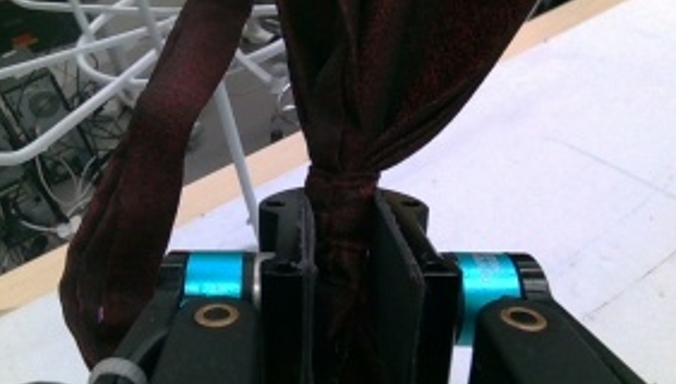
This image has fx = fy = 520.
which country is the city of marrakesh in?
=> morocco
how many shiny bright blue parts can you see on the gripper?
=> there are two shiny bright blue parts.
Need to know how much deeper the spot at pixel 73,140 is than the spot at pixel 137,375. Roughly is fine.
=> I'd say 1497 mm.
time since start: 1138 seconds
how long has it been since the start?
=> it's been 1138 seconds since the start.
Which of the dark red cloth at 379,66 and the spot at pixel 660,325 is at the front, depth-wise?
=> The dark red cloth at 379,66, by the look of it.
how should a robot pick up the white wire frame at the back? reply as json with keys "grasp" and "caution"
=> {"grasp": "close the jaws around one of the thin white bars", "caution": "move slowly so the other bars don't snag on anything nearby"}
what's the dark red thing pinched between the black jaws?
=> a piece of cloth
What is the depth value of the spot at pixel 403,344? Roughly is fine.
=> I'd say 82 mm.
Distance of the spot at pixel 41,128 from the lens? Roughly is fine.
=> Roughly 1454 mm.
